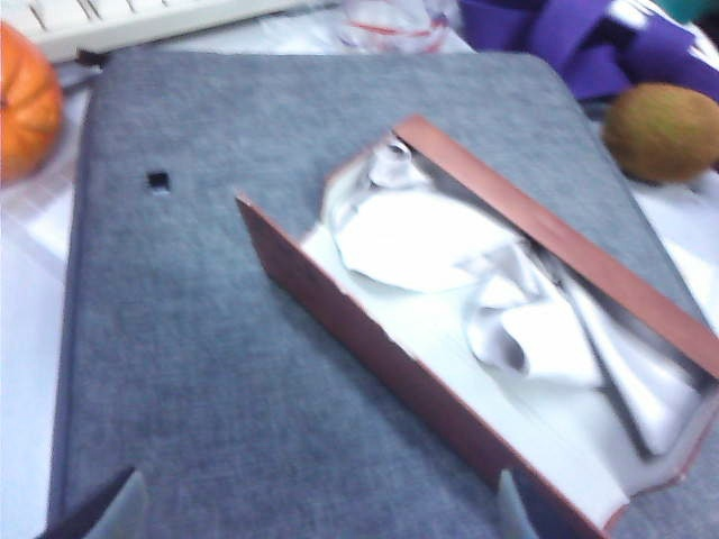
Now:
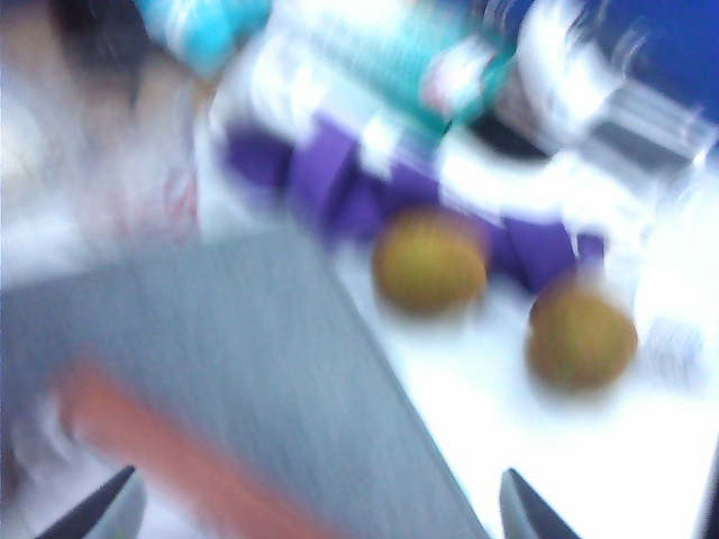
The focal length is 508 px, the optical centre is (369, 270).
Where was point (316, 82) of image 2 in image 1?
out of view
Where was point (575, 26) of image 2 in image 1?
out of view
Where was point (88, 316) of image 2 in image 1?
[372, 85]
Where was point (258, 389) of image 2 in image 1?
[517, 171]
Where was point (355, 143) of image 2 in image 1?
out of view
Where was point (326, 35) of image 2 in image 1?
out of view
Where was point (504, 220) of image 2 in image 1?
out of view
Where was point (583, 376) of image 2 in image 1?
out of view
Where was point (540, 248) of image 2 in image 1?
out of view
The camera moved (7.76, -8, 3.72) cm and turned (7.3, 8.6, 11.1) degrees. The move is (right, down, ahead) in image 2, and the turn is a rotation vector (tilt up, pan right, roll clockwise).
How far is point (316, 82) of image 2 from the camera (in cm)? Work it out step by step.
In image 1: out of view, so can't triangulate
Estimated depth ~ 34.9 cm
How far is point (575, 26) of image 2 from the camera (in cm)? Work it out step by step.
In image 1: out of view, so can't triangulate
Estimated depth ~ 42.2 cm
